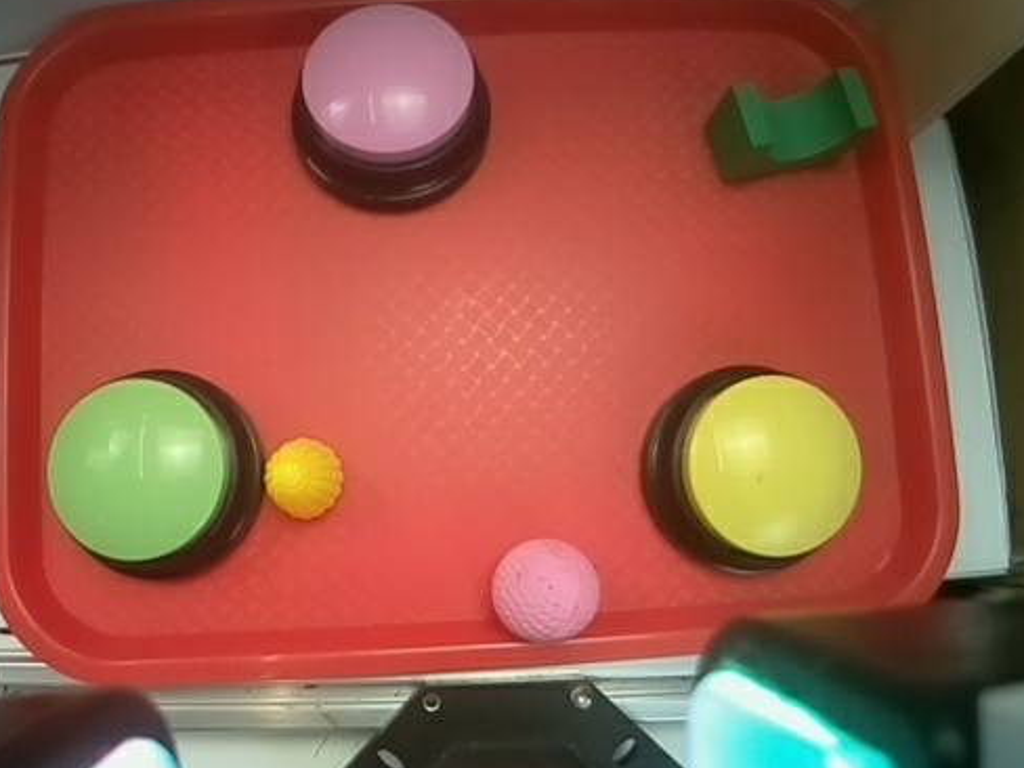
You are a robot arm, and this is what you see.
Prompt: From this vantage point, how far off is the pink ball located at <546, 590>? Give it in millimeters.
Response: About 259 mm.

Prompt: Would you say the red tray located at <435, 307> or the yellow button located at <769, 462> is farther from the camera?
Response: The red tray.

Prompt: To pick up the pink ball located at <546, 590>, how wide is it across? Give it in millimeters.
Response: About 42 mm.

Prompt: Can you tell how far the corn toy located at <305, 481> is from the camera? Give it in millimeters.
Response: About 266 mm.

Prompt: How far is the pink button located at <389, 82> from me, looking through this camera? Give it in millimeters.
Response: About 281 mm.

